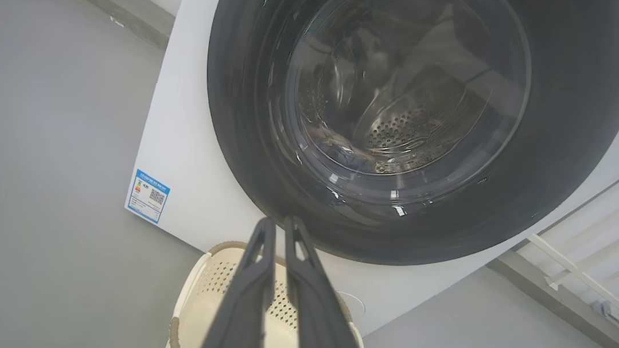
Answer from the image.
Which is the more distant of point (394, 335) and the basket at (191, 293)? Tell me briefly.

The farther one is point (394, 335).

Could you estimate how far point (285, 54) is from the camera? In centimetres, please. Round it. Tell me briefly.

It's 34 centimetres away.

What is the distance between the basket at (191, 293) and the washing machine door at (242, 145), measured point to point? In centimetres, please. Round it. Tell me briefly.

22 centimetres

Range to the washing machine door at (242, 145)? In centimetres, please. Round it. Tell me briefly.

Around 37 centimetres.

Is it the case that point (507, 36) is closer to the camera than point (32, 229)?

Yes.

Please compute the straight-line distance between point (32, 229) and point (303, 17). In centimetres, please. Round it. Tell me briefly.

Around 54 centimetres.

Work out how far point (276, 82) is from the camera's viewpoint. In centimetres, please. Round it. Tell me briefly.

Roughly 35 centimetres from the viewpoint.

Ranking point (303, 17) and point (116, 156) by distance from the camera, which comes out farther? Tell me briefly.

That's point (116, 156).

